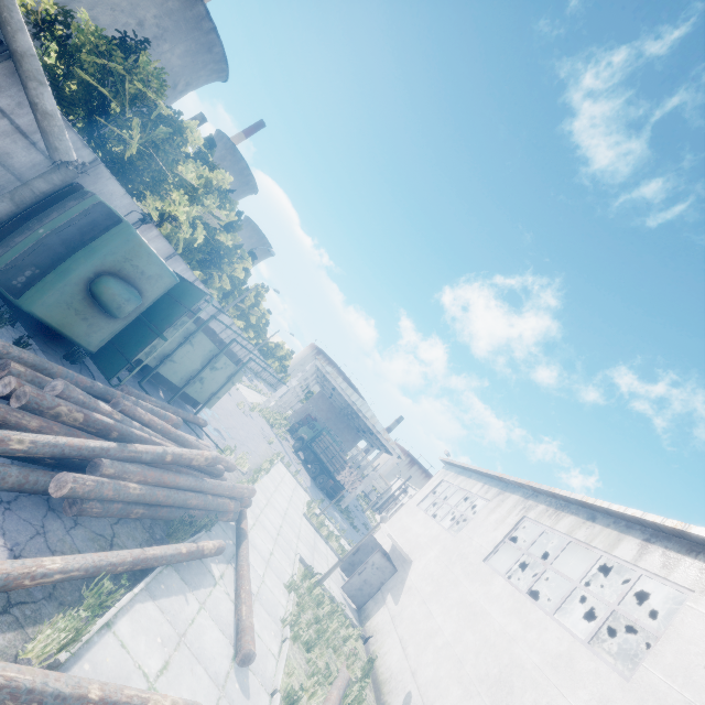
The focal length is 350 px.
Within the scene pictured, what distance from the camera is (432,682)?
9.08 meters

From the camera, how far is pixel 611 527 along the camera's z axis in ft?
29.8

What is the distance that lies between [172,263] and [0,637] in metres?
14.8

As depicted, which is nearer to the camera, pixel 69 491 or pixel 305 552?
pixel 69 491

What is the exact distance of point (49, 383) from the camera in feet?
18.5

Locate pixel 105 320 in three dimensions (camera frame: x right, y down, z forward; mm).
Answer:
(-5865, -771, 8359)

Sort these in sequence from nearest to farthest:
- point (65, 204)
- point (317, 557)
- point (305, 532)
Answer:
point (65, 204)
point (317, 557)
point (305, 532)

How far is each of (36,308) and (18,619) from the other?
6.03 m

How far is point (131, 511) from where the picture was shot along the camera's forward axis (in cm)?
622

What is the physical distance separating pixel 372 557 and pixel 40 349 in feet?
45.3

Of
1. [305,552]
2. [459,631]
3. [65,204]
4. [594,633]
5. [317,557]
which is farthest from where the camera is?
[317,557]

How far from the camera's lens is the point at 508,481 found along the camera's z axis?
14.2m

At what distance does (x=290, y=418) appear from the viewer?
57000mm

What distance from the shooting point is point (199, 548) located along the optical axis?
6918 mm

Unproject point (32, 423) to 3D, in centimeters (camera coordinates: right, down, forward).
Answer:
(-461, 102, 508)

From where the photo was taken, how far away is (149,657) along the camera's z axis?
475cm

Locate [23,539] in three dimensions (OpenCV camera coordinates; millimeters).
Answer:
(-4125, 2342, 4422)

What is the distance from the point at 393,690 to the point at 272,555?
4895 mm

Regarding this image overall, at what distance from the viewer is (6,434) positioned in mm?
4551

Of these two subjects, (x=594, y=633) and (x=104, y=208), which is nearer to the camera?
(x=594, y=633)

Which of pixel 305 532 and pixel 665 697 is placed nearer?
pixel 665 697

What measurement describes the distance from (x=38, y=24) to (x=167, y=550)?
16395 mm

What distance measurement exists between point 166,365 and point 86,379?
5.86 meters
